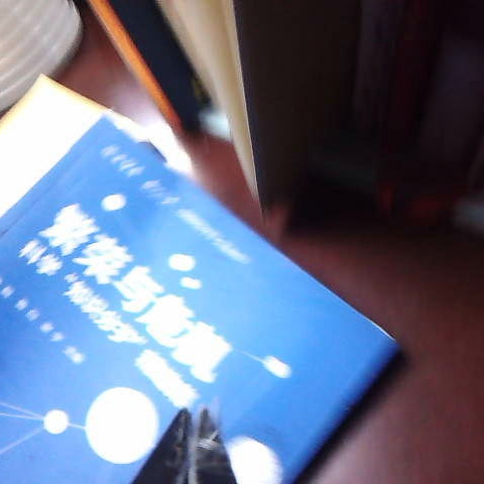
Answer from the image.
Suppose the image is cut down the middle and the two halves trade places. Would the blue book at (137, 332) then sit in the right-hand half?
yes

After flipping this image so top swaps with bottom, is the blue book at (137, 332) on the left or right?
left

